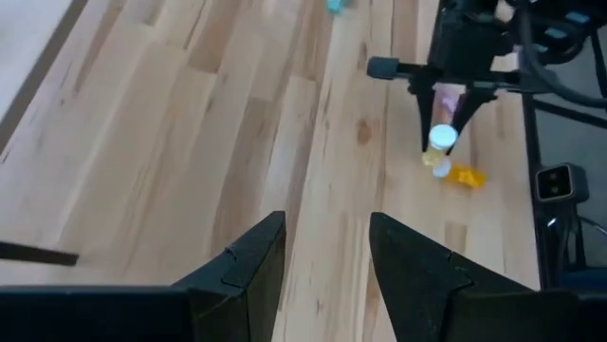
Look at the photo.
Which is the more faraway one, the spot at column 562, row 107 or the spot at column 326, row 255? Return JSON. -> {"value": "spot at column 562, row 107"}
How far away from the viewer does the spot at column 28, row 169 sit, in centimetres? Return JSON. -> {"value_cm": 30.4}
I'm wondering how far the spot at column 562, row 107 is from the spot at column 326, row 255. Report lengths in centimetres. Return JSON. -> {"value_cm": 207.1}
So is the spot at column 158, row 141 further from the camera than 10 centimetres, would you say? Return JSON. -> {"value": true}
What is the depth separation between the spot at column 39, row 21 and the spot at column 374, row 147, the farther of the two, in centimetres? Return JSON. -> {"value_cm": 19.7}
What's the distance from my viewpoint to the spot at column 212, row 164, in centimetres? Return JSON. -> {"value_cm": 34.6}
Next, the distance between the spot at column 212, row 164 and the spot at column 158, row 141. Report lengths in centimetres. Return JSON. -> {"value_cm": 6.5}
